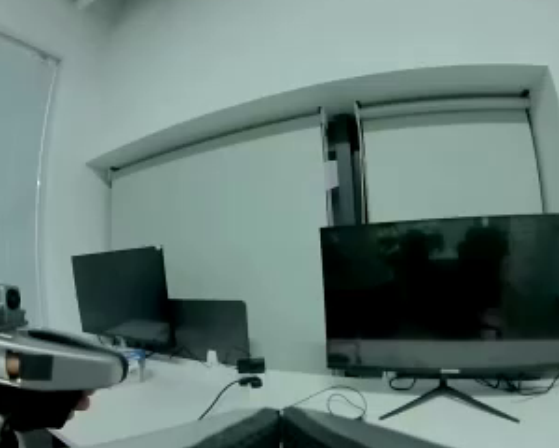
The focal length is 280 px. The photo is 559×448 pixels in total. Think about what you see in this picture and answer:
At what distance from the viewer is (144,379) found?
0.822 metres

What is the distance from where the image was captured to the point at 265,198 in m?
1.201

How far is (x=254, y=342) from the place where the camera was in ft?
3.745

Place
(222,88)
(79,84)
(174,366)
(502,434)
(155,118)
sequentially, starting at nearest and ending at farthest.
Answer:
1. (502,434)
2. (174,366)
3. (222,88)
4. (155,118)
5. (79,84)

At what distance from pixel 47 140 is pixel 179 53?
846 mm

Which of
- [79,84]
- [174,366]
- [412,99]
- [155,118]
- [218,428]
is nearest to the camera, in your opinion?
[218,428]

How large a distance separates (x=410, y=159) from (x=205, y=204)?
2.996 feet

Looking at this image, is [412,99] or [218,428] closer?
[218,428]

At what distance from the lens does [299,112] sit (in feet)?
3.924

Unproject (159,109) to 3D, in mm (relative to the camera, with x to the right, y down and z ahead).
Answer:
(-587, -579, 1314)

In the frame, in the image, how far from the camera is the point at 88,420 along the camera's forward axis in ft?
1.766

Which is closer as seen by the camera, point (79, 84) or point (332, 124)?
point (332, 124)

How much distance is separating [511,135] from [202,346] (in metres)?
1.490

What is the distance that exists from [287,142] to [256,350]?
903 millimetres

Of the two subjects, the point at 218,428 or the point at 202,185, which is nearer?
the point at 218,428

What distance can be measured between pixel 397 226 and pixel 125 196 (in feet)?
4.871

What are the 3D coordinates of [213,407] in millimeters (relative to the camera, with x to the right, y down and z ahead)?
(-182, 489, 646)

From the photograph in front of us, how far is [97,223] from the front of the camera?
150.9cm

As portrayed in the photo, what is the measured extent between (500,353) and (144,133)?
63.99 inches

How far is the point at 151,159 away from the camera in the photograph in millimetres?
1480

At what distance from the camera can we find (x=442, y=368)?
0.557 m

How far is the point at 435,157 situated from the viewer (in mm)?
1031

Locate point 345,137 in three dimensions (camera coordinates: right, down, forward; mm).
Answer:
(285, -381, 1204)
